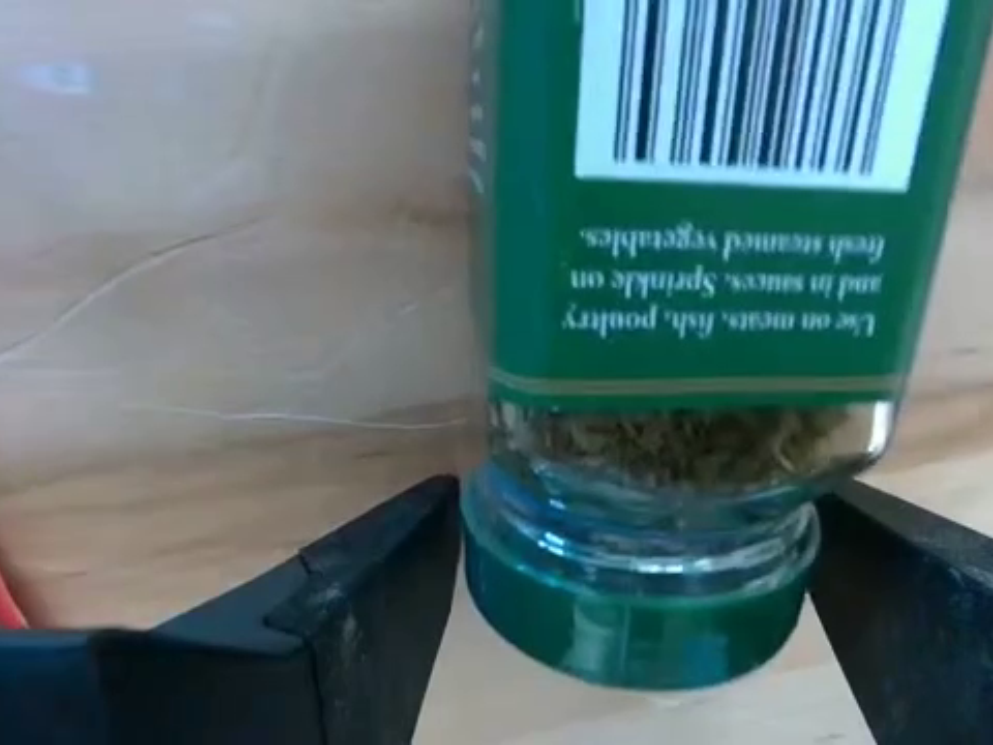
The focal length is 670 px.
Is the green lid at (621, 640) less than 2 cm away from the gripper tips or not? no
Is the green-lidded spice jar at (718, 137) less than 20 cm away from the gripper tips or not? yes
